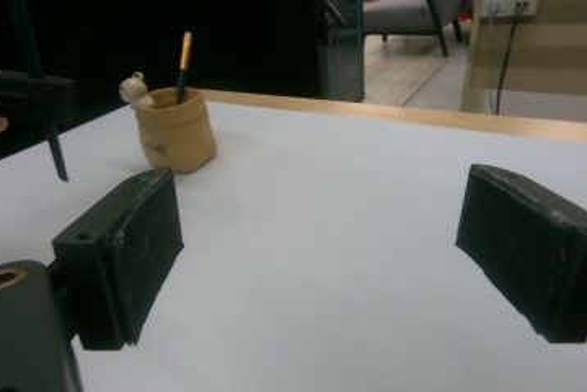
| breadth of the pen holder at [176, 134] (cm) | 7.7 |
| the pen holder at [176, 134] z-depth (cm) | 37.0 |
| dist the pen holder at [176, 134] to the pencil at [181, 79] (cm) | 7.3 |
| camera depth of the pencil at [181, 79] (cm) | 39.9 |
